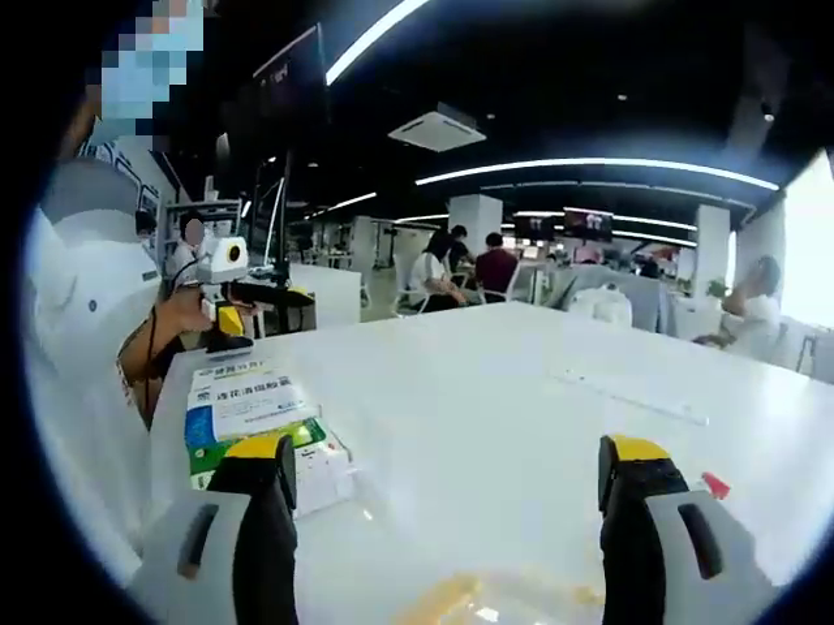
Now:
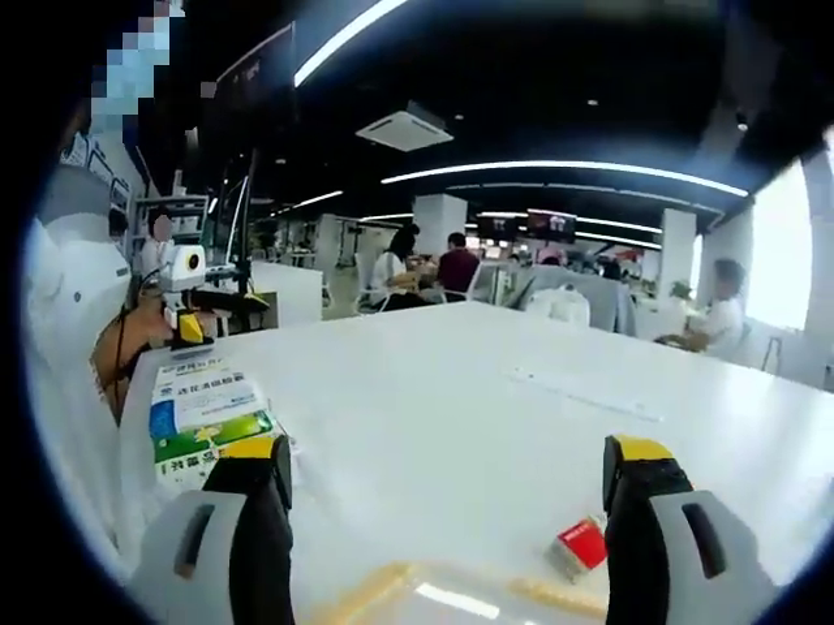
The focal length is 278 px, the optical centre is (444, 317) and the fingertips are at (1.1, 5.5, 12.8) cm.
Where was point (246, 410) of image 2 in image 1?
[295, 418]
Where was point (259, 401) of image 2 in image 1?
[309, 408]
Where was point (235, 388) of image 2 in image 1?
[281, 394]
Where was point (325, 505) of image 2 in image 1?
[379, 516]
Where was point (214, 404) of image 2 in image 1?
[258, 410]
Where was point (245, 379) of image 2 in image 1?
[292, 384]
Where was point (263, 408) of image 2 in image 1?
[314, 415]
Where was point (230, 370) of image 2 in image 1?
[273, 374]
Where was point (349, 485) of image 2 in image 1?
[397, 492]
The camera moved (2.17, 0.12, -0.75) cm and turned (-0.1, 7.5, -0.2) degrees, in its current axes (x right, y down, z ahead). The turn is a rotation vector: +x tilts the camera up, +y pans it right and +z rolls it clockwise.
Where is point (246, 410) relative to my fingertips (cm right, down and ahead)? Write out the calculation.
Match in image 1: (295, 418)
Lens distortion: too large to triangulate
Depth by eye ≈ 17.9 cm
Right of the camera ≈ -16.5 cm
Down from the camera ≈ 7.9 cm
From the fingertips = (right, down, depth) - fingertips = (-16.5, 7.9, 17.9) - (1.1, 5.5, 12.8) = (-17.6, 2.4, 5.1) cm
If I closed now, would that point be between the fingertips? no
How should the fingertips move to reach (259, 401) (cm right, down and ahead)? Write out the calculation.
Match in image 1: (309, 408)
Lens distortion: too large to triangulate
Depth by eye ≈ 19.5 cm
Right of the camera ≈ -16.1 cm
Down from the camera ≈ 7.4 cm
From the fingertips = (right, down, depth) - fingertips = (-16.1, 7.4, 19.5) - (1.1, 5.5, 12.8) = (-17.2, 1.9, 6.7) cm
If I closed now, would that point be between the fingertips? no
